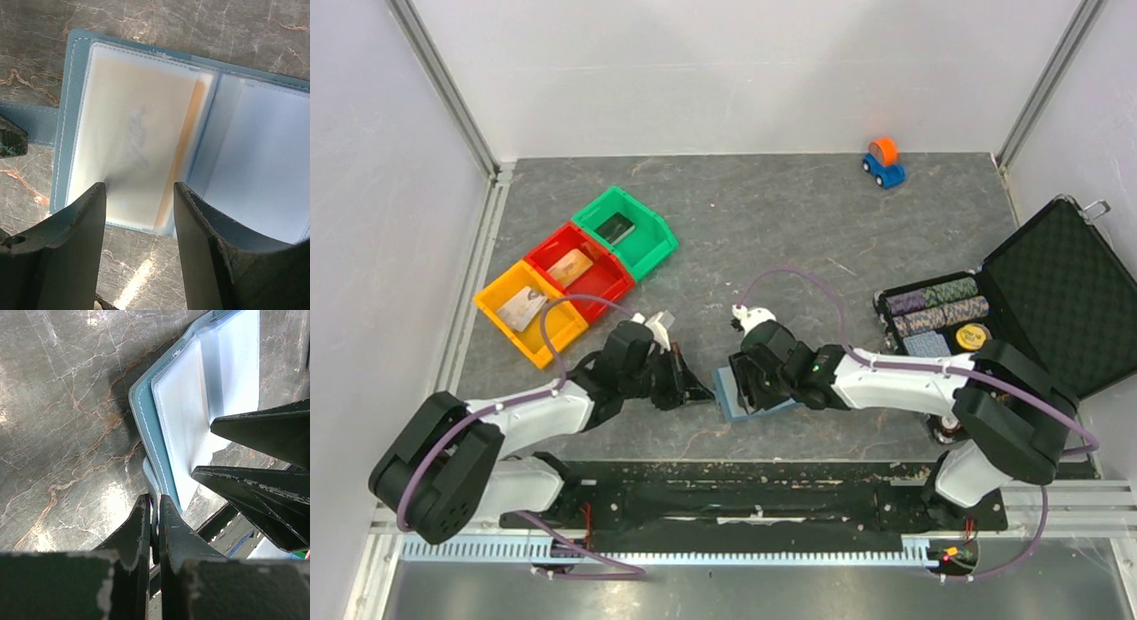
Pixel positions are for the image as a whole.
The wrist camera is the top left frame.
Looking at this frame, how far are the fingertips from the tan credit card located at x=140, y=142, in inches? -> It's 1.0 in.
